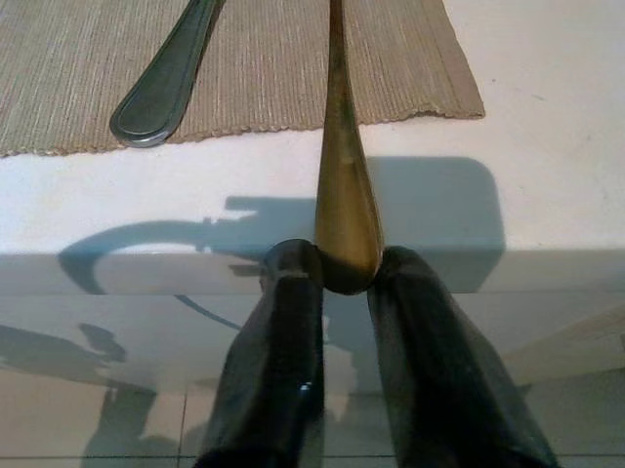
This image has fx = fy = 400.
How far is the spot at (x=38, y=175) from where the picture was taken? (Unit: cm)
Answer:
around 11.8 cm
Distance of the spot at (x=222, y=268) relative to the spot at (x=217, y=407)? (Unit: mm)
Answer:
around 56 mm
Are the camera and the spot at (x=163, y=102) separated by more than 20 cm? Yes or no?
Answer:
no
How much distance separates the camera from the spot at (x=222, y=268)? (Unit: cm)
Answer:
around 11.4 cm
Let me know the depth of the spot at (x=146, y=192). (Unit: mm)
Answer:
around 113 mm
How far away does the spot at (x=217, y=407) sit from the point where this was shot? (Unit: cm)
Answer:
around 6.1 cm
